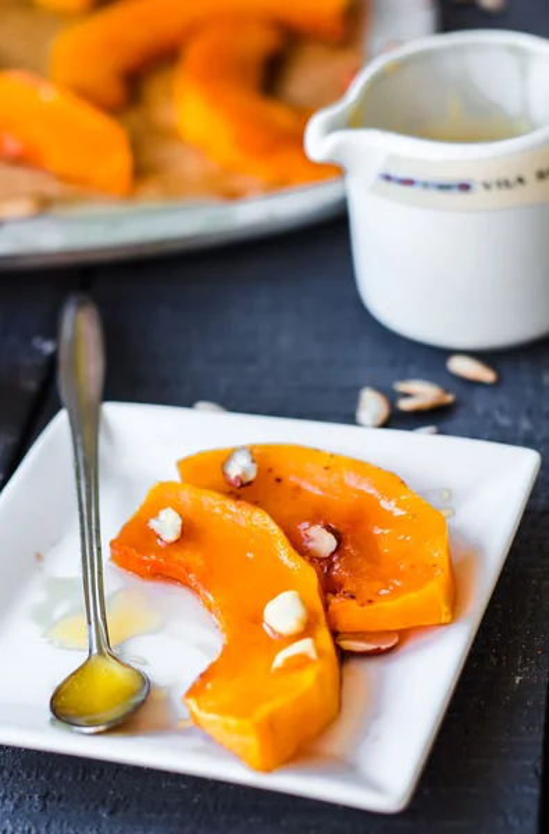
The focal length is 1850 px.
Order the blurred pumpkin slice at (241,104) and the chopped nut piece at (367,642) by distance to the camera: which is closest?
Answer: The chopped nut piece
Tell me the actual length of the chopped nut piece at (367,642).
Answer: 0.6 inches
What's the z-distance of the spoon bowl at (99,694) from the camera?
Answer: 18.9 inches
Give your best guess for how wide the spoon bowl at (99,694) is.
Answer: 1.0 inches
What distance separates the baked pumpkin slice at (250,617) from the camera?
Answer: 19.3 inches
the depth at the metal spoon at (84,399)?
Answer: 19.9 inches
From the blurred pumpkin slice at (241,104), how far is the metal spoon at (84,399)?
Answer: 10.6 inches
